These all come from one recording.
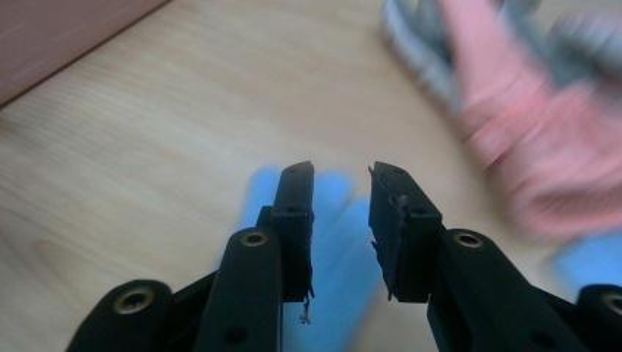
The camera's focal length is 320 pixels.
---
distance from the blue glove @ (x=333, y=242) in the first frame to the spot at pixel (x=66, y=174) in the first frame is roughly 17 centimeters
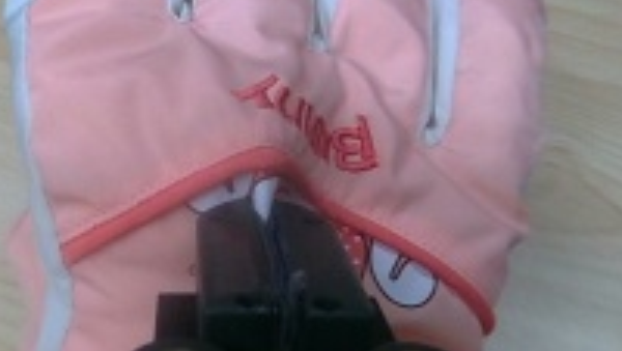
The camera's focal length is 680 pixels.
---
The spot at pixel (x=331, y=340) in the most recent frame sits 8 centimeters from the camera.
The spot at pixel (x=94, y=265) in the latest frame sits 10 centimeters from the camera.
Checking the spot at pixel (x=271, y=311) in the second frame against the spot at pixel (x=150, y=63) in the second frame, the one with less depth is the spot at pixel (x=271, y=311) in the second frame.
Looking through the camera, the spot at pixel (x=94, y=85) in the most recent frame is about 11 centimeters away.
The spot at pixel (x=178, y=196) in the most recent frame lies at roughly 10 centimeters from the camera.
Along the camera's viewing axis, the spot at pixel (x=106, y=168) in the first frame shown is 19 centimeters out.
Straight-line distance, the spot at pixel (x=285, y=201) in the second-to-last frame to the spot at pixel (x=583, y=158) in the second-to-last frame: 14 centimeters.
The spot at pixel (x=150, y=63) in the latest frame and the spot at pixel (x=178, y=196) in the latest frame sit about 2 centimeters from each other.
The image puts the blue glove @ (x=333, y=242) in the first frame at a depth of 16 centimeters.
